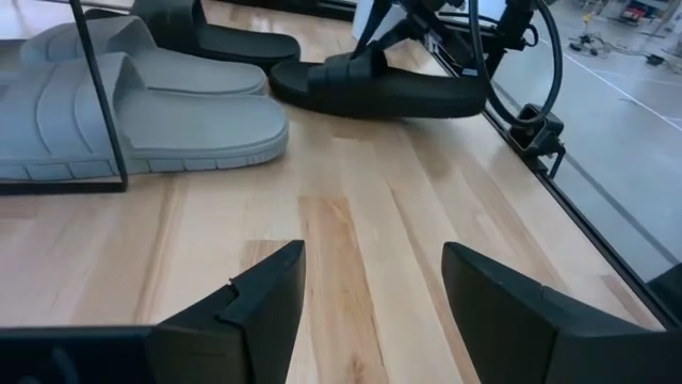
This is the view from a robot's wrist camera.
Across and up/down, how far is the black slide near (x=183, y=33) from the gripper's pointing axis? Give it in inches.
Move the gripper 8.1 inches to the left and 3.9 inches up.

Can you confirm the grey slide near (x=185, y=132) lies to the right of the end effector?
No

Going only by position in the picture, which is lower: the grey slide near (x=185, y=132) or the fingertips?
In the picture, the fingertips appear lower than the grey slide near (x=185, y=132).

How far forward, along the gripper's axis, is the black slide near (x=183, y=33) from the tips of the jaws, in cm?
Around 36.2 centimeters forward.

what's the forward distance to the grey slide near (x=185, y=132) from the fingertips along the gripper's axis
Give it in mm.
That'd be 189 millimeters.

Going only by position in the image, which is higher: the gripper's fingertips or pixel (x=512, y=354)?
The gripper's fingertips are higher in the image.

